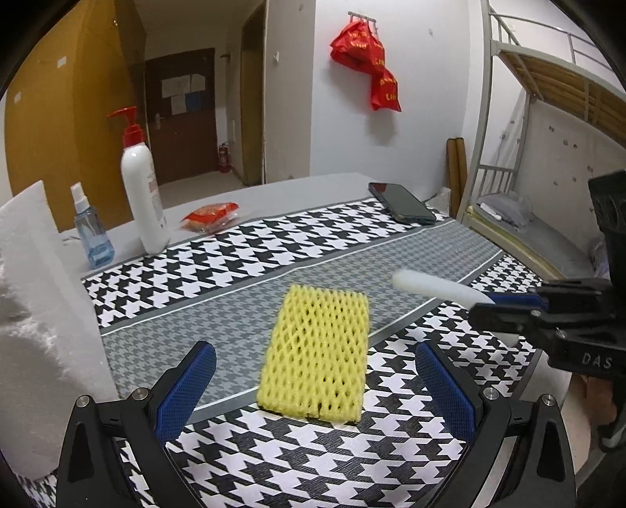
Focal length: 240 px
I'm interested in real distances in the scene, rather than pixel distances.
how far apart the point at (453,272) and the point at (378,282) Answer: Straight line: 10.6 centimeters.
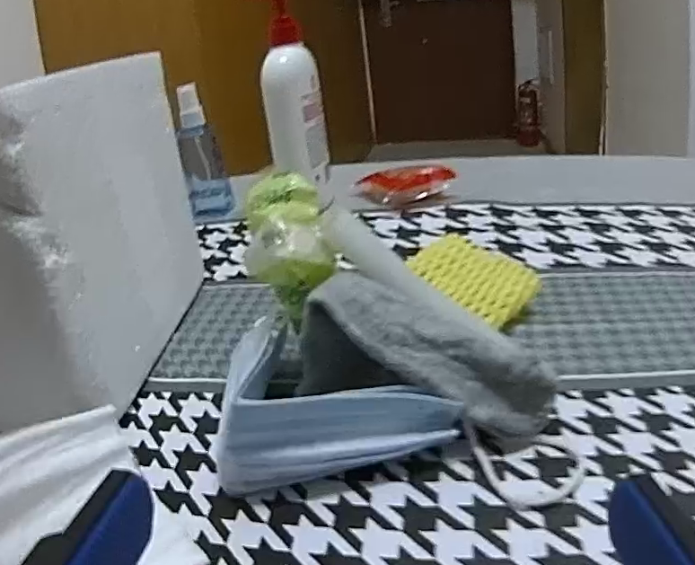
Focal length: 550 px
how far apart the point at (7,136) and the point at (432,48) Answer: Straight line: 388.0 centimeters.
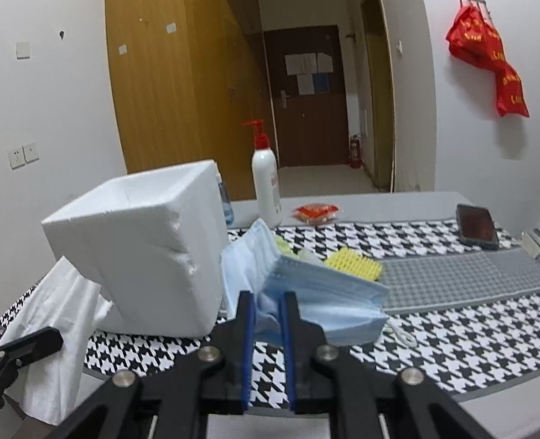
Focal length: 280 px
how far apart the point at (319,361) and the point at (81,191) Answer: Straight line: 161.0 centimeters.
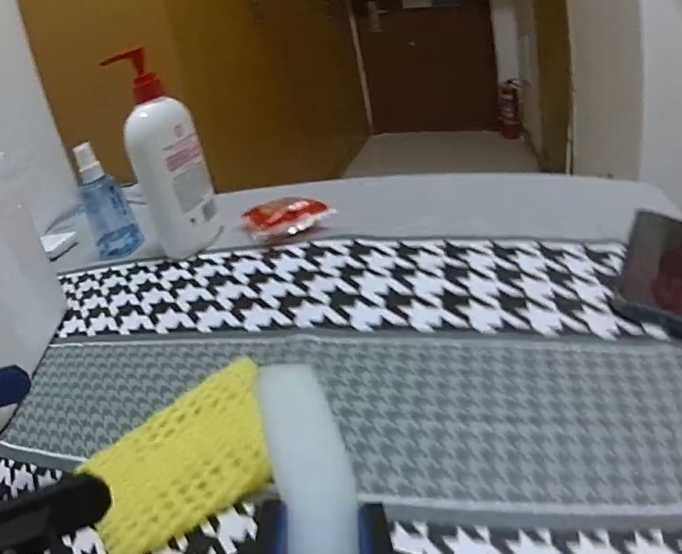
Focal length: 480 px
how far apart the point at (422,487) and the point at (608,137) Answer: Straight line: 154.4 centimeters.
